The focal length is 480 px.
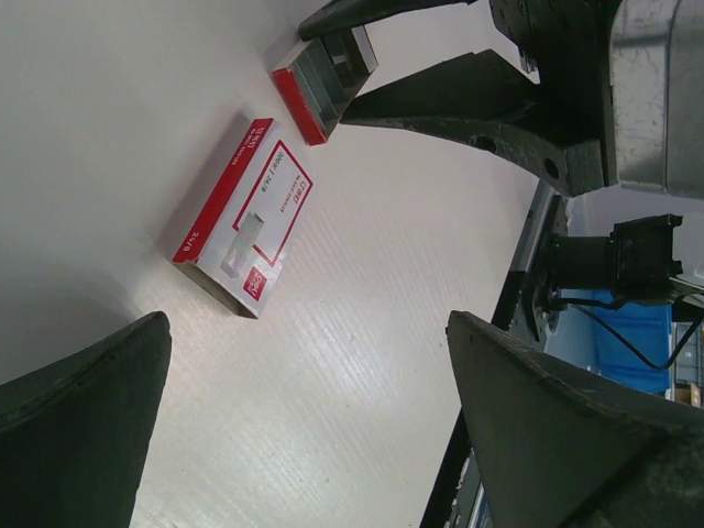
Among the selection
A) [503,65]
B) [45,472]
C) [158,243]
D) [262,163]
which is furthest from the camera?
[503,65]

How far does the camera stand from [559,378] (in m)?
0.09

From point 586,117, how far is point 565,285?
45.3cm

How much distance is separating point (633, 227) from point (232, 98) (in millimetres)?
474

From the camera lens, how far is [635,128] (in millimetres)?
97

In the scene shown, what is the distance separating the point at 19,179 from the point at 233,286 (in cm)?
7.2

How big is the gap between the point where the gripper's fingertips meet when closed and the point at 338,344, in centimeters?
9.5

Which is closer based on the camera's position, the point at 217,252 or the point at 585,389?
the point at 585,389

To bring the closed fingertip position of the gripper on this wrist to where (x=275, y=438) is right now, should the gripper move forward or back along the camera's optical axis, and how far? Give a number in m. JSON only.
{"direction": "forward", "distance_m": 0.054}

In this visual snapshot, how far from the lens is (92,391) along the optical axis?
93 millimetres

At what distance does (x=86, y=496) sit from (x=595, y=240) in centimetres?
57.2

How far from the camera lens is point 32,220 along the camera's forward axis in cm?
12.2

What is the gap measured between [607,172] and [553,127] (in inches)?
0.87

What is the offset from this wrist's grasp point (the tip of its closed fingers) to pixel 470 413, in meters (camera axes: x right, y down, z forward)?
(0.046, 0.022, -0.016)

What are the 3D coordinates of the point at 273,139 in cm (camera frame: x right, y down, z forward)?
(-3.1, -4.8, 18.2)

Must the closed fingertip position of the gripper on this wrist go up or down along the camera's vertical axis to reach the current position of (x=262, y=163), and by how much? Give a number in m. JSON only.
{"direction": "up", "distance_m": 0.056}

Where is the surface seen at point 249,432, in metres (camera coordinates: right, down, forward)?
(-0.042, 0.069, 0.189)

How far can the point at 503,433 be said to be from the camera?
0.11m

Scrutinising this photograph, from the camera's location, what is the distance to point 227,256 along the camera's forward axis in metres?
0.16

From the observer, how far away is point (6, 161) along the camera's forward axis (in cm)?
11.6

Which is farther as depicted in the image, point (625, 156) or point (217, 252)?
point (217, 252)

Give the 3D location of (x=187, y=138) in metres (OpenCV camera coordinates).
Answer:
(-0.058, -0.044, 0.164)

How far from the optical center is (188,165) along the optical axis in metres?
0.16

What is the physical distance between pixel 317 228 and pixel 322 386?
0.08m

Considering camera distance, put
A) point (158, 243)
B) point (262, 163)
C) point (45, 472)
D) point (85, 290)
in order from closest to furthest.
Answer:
point (45, 472) < point (85, 290) < point (158, 243) < point (262, 163)

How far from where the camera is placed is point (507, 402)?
0.350ft

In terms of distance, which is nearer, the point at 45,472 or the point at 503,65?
the point at 45,472
